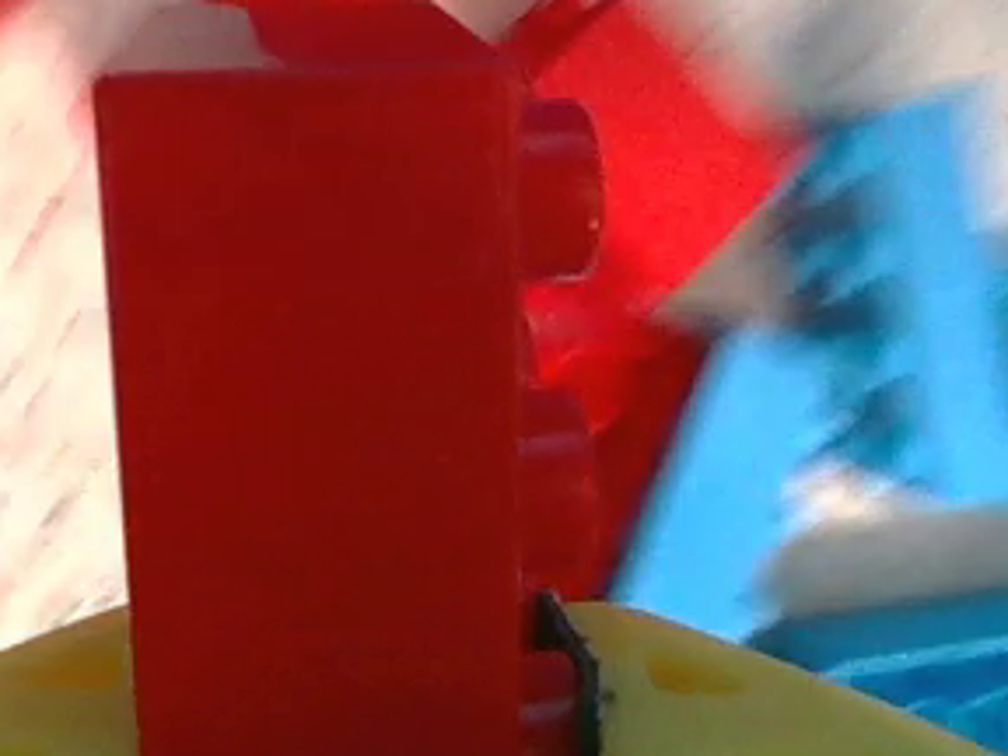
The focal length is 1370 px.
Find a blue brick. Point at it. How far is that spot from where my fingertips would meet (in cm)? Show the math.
Where the fingertips would meet: at (378, 680), depth ≈ 9.3 cm
Blue brick: at (715, 516), depth ≈ 20.2 cm
Forward = object depth - fingertip depth = 20.2 - 9.3 = 10.9 cm
Right of the fingertips ≈ 5.1 cm
Down from the fingertips ≈ 1.6 cm
Total distance = sqrt(forward^2 + right^2 + down^2) = sqrt(10.9^2 + 5.1^2 + 1.6^2) = 12.1 cm
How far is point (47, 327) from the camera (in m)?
0.214
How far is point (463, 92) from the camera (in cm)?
6.3
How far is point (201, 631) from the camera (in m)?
0.068
